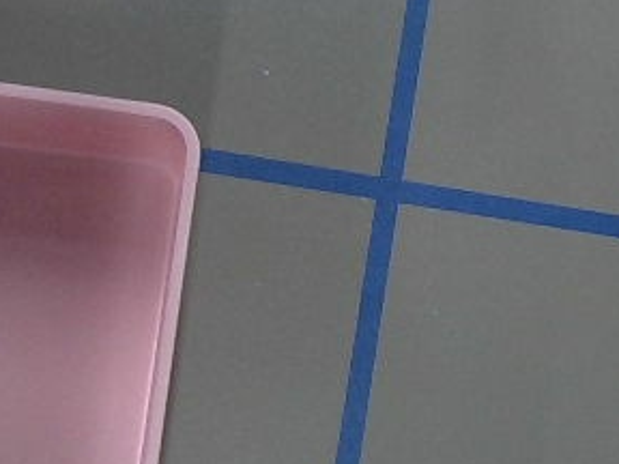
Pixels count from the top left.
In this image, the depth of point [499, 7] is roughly 43 centimeters.
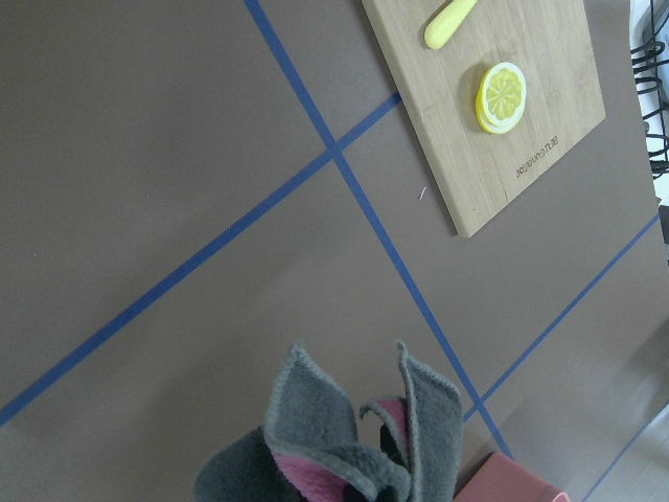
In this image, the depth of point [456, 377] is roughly 59 centimeters.
